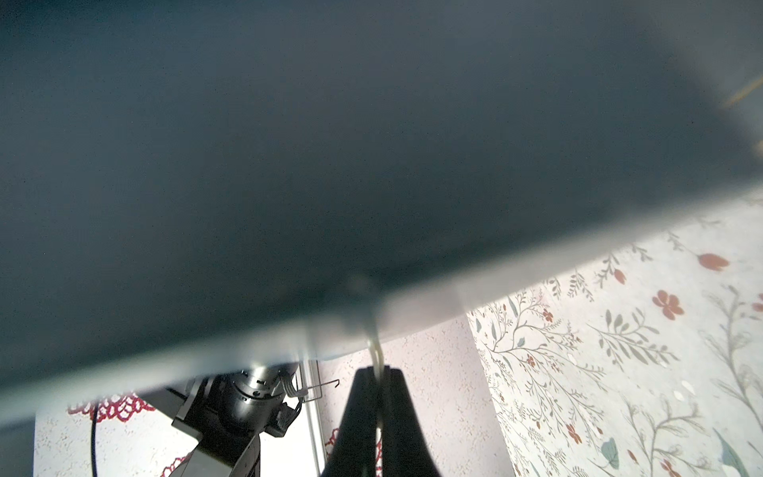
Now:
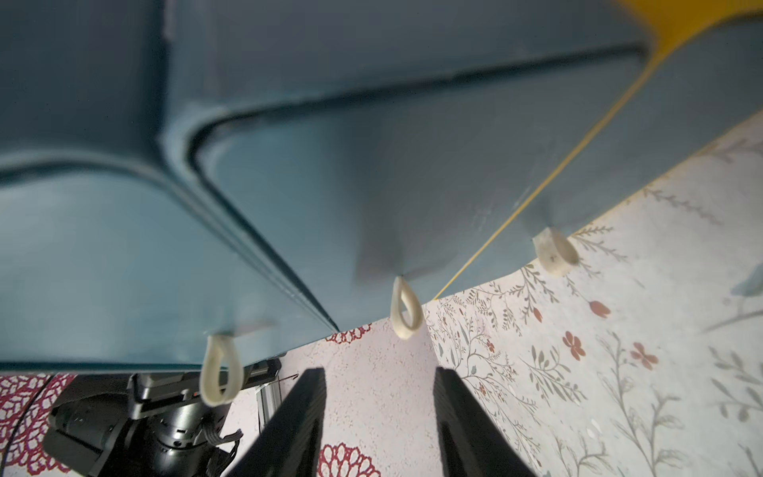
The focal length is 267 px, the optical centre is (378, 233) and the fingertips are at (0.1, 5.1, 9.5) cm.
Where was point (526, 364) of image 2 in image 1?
[596, 330]
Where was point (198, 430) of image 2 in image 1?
[276, 382]
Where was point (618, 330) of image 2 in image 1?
[737, 283]
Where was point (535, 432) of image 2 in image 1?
[599, 399]
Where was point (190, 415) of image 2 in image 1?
[269, 368]
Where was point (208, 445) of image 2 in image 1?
[282, 397]
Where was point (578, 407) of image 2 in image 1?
[665, 369]
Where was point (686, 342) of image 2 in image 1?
out of view
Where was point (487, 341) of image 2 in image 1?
[543, 311]
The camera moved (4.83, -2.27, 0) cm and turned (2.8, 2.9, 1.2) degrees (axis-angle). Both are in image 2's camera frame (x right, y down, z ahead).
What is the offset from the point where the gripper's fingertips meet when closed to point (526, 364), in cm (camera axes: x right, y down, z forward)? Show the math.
Match in image 1: (596, 330)
Lens distortion: small
With the camera's turn undone = (596, 330) rotated by (-2.8, -2.9, -1.2) degrees = (580, 337)
Shift in x = 580 - 526 = 54 px
Pixels from centre = 580 - 378 = 202 px
Depth = (focal length * move right - pixels from centre * move ahead) / shift = (267 * 4.83 - 202 * 0) / 54 = (1289.61 - 0) / 54 = 1289.61 / 54 = 23.9 cm
Right of the camera ≈ 13.3 cm
Down from the camera ≈ 10.9 cm
From the fingertips = (right, down, depth) - fingertips = (13.3, 10.9, 23.9) - (0.1, 5.1, 9.5) = (13.2, 5.8, 14.4) cm
Would closing now pinch that exact spot? no
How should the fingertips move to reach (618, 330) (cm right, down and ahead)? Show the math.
Match in image 1: (737, 283)
Lens distortion: small
With the camera's turn undone = (737, 283) rotated by (-2.8, -2.9, -1.2) degrees = (705, 286)
Shift in x = 705 - 618 = 87 px
Pixels from centre = 705 - 378 = 327 px
Depth = (focal length * move right - pixels from centre * move ahead) / shift = (267 * 4.83 - 327 * 0) / 87 = (1289.61 - 0) / 87 = 1289.61 / 87 = 14.8 cm
Right of the camera ≈ 13.4 cm
Down from the camera ≈ 5.1 cm
From the fingertips = (right, down, depth) - fingertips = (13.4, 5.1, 14.8) - (0.1, 5.1, 9.5) = (13.3, 0.0, 5.3) cm
Would closing now pinch that exact spot? no
